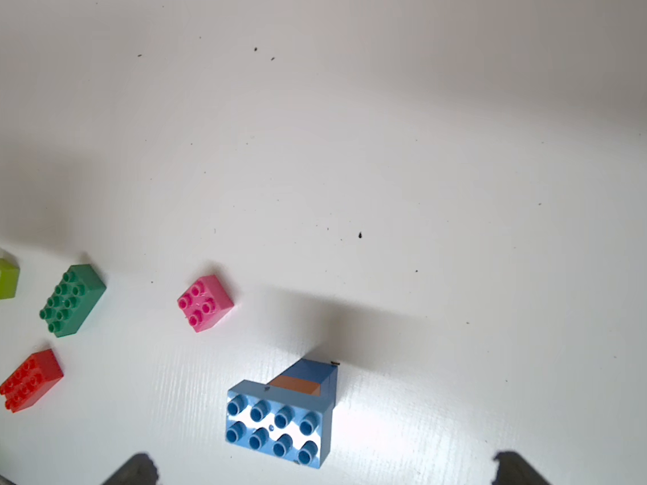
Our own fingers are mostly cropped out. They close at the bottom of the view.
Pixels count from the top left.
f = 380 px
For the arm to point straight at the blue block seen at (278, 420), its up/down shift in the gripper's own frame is 8.8cm down.
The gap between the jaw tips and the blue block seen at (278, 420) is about 13.4cm.
